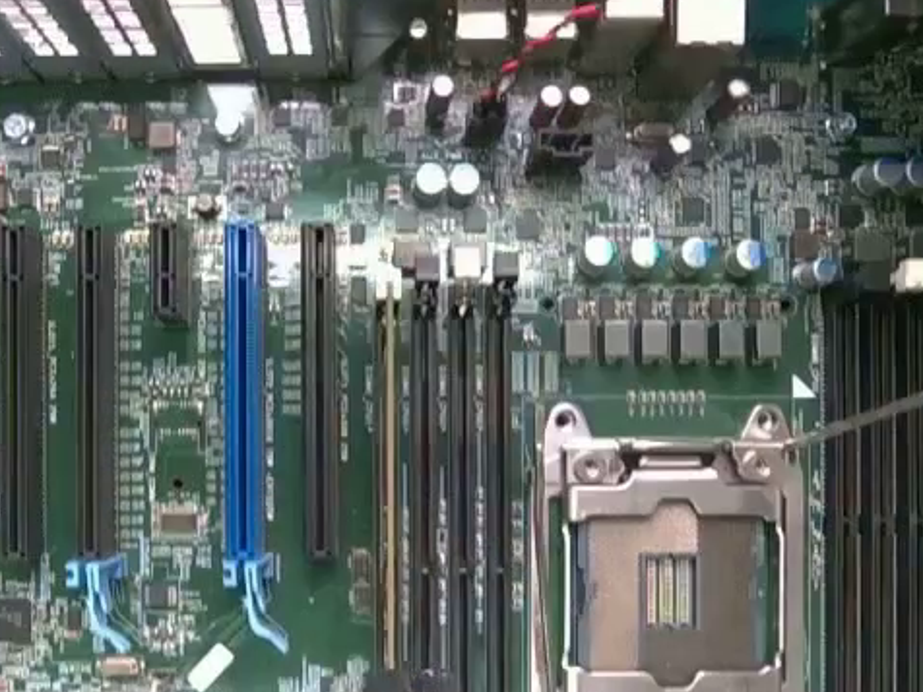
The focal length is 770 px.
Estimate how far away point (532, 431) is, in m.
0.210
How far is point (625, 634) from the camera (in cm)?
20.7
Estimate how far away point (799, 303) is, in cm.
21.1
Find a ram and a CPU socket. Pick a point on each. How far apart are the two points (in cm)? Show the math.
Ram: at (386, 483), depth ~ 20.9 cm
CPU socket: at (669, 592), depth ~ 20.8 cm
Gap in the image plane ~ 8.3 cm
Depth gap = 20.9 - 20.8 = 0.1 cm
Straight-line distance = sqrt(gap in the image plane**2 + depth gap**2) = sqrt(8.3**2 + 0.1**2) = 8.3 cm
